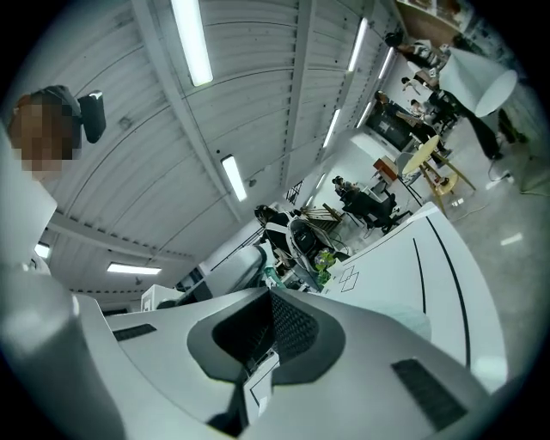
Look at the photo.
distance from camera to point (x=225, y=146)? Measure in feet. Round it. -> 6
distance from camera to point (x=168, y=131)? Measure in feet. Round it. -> 4
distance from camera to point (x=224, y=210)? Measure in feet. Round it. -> 11
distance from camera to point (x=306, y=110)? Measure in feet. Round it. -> 8
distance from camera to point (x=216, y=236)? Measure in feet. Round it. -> 13
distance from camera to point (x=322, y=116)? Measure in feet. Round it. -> 9
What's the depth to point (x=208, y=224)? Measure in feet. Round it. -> 10
